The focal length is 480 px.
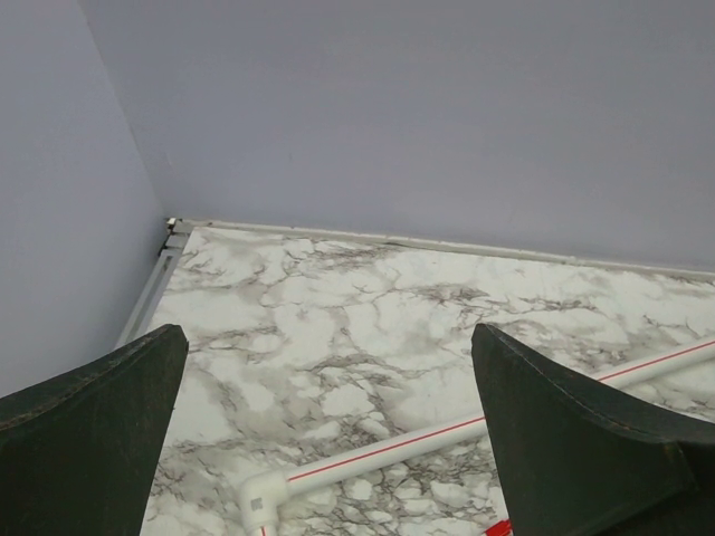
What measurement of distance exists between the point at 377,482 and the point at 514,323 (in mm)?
271

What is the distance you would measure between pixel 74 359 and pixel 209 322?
158 millimetres

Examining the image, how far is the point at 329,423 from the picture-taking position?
20.96 inches

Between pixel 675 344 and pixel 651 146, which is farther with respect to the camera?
pixel 675 344

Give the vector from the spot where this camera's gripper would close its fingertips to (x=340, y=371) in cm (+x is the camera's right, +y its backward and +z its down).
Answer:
(-1.1, -42.5, 10.2)

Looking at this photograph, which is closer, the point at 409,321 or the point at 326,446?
the point at 326,446

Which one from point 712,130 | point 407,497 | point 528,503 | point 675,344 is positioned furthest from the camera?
point 675,344

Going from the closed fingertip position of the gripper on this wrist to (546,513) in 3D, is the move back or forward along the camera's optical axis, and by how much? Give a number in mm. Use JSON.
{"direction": "back", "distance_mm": 52}

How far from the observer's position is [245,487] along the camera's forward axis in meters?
0.455

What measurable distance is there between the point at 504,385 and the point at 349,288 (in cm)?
53.8

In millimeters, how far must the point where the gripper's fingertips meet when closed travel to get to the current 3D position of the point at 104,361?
63

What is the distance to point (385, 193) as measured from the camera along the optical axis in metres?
0.667

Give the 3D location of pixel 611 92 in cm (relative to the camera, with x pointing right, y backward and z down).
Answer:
(26.9, -51.4, -18.6)

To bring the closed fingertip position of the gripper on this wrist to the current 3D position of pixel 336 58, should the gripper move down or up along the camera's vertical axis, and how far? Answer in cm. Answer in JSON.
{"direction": "up", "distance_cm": 24.8}

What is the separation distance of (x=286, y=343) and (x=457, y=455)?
237 mm

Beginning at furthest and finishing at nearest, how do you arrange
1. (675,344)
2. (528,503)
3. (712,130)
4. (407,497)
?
(675,344)
(712,130)
(407,497)
(528,503)

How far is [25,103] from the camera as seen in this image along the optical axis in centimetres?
44.6

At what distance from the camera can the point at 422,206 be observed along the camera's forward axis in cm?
67.5

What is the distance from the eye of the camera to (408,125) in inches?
22.82

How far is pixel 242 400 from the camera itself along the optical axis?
0.547 metres

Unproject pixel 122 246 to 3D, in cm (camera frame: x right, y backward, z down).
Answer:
(-31.4, -64.0, -2.9)

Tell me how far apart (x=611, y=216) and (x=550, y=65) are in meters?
0.246

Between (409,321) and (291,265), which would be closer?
(409,321)

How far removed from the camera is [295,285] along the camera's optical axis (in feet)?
2.158

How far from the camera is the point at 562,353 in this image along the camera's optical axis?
0.598m

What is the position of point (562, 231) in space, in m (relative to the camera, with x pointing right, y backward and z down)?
(0.286, -0.679, -0.050)

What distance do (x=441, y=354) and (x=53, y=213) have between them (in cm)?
46.2
